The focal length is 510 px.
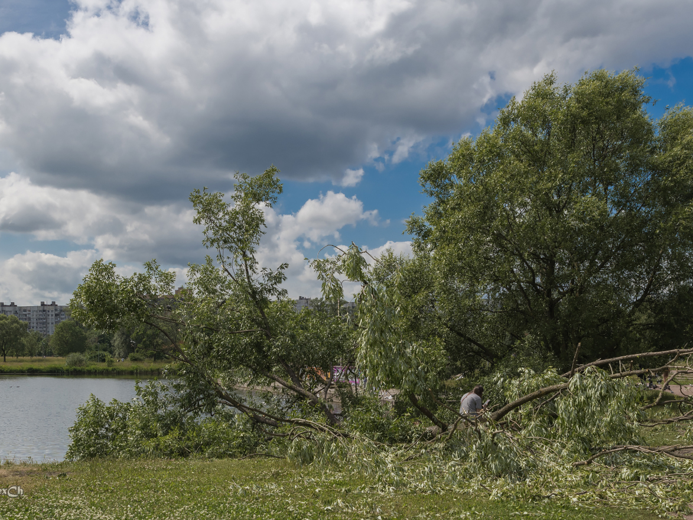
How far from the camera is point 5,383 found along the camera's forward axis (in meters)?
52.8

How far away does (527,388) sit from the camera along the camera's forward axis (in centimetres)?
1052

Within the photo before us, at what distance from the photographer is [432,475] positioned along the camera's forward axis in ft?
27.5

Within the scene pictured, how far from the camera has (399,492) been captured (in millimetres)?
7876

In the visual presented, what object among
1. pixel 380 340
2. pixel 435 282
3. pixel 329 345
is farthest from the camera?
pixel 435 282

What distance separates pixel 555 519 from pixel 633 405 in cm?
375

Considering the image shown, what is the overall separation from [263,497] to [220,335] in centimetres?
846

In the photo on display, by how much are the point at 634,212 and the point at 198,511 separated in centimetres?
1836

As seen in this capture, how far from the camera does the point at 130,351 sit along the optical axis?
2846 inches

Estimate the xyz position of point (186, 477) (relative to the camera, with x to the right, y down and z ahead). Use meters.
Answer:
(-2.91, 3.97, 9.40)

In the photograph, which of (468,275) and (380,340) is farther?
(468,275)

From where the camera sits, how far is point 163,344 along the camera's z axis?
57.2 ft

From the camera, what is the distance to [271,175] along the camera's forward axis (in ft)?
55.2

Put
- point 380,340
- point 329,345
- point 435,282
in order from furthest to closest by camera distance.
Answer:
point 435,282 > point 329,345 > point 380,340

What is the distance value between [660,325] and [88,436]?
2152cm

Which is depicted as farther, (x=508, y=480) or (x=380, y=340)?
(x=380, y=340)

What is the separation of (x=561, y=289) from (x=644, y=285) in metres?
4.13

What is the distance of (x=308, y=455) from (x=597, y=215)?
503 inches

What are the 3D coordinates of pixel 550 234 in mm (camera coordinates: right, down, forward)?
(7140, -891, 17615)

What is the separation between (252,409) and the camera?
14.8 m

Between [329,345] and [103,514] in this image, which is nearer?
[103,514]

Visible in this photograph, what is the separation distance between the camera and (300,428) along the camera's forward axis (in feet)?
40.3

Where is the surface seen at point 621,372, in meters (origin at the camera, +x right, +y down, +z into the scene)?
(5.23, 2.14, 9.56)
